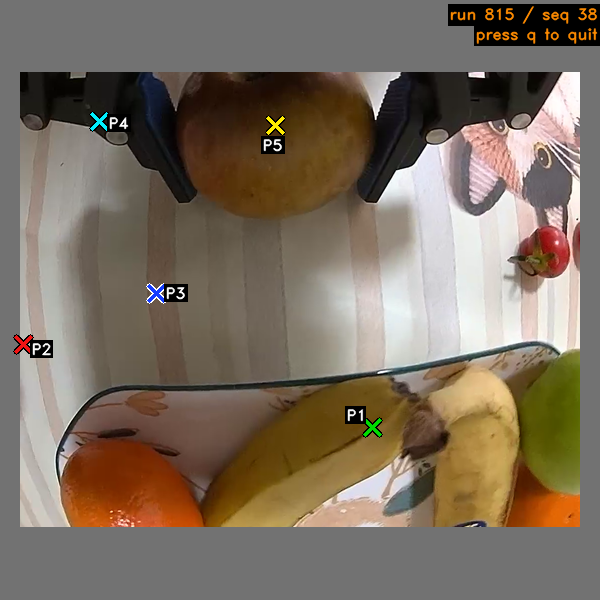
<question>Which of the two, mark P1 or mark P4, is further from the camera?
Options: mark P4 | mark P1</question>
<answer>mark P1</answer>
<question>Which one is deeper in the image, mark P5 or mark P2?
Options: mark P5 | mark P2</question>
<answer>mark P2</answer>
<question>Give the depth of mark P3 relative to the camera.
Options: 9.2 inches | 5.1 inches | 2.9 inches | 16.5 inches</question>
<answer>5.1 inches</answer>
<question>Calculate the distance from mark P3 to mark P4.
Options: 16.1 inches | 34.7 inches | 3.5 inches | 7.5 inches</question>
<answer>3.5 inches</answer>
